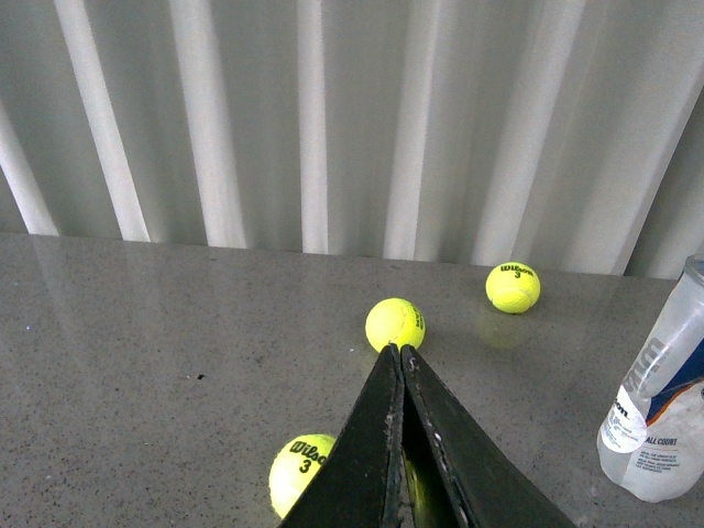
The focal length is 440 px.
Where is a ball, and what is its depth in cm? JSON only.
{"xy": [512, 281], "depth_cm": 56.8}
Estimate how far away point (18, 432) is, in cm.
39.4
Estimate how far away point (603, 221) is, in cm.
66.3
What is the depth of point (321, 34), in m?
0.525
